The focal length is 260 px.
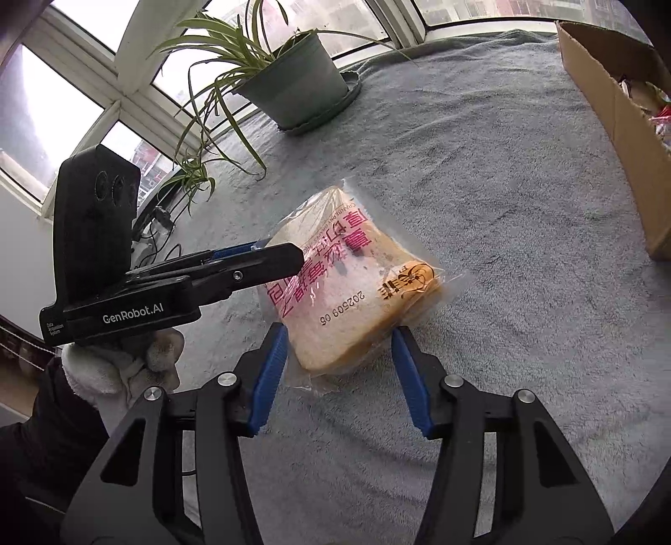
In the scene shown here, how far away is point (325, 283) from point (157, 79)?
83.5 centimetres

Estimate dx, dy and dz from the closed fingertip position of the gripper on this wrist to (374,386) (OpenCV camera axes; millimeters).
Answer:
(22, 37, 14)

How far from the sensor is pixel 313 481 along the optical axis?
0.13 meters

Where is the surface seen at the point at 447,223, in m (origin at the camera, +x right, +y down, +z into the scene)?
(0.075, -0.028, 0.163)

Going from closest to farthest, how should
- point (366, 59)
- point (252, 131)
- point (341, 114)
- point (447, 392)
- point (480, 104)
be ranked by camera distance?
point (447, 392)
point (480, 104)
point (341, 114)
point (366, 59)
point (252, 131)

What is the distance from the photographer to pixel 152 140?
60.6cm

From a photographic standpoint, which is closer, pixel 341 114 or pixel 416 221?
pixel 416 221

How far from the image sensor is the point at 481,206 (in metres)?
0.15

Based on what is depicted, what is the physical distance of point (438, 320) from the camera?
0.461ft

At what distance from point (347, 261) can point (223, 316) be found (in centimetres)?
18.8

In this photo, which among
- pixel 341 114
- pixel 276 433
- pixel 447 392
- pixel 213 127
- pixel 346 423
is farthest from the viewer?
pixel 213 127

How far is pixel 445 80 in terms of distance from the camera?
228 mm

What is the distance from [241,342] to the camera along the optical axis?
0.734 feet

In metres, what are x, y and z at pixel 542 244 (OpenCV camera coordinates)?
(0.124, -0.012, 0.119)

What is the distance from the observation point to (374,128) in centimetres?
25.2

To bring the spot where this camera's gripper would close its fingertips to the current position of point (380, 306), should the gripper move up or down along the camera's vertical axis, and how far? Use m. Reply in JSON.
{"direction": "up", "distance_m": 0.019}

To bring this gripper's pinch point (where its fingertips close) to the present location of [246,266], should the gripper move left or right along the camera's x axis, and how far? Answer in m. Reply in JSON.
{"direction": "left", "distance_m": 0.048}

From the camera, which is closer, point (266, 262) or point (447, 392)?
point (447, 392)

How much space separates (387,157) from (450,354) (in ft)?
0.58

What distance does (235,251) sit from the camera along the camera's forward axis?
0.18m

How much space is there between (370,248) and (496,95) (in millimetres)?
221

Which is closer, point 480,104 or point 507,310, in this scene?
point 507,310

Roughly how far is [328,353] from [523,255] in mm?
125

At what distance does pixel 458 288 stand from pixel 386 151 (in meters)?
0.15

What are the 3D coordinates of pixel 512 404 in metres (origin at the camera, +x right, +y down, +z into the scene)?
(0.058, 0.046, 0.062)

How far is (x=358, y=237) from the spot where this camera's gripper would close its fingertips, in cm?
5.3

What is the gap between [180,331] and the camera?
30.3cm
